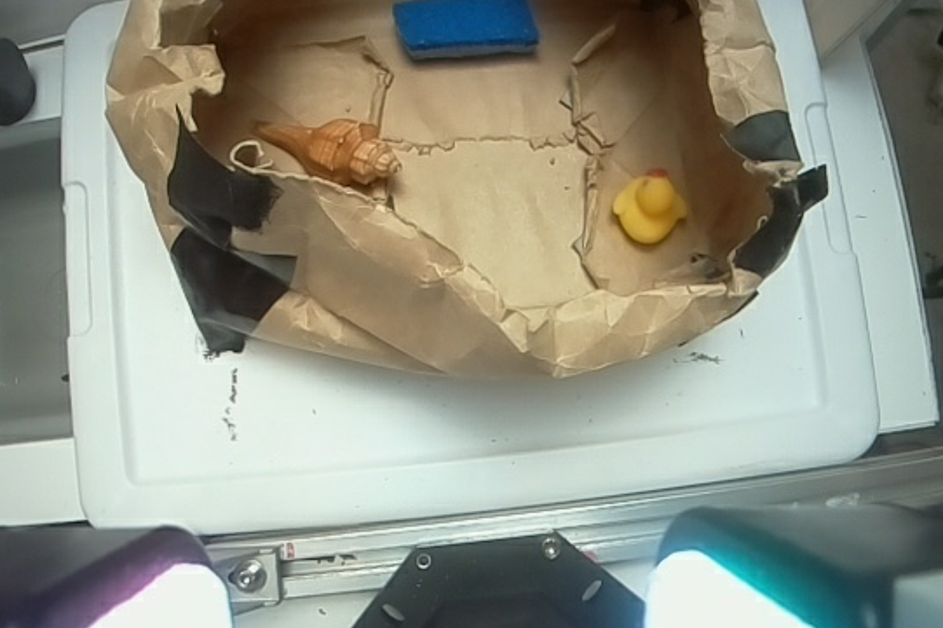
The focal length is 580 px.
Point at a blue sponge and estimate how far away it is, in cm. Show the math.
Position in the image: (468, 23)
Edges: (398, 29), (534, 19)
Size in pixels = sqrt((534 - 398)**2 + (29 - 19)**2) = 136 px
Physical size ~ 6.9 cm
Distance from the camera = focal length * physical size / size in pixels = 580 * 6.9 / 136 = 29.4 cm
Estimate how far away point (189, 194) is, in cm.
18.6
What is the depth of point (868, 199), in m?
0.289
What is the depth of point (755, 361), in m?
0.283
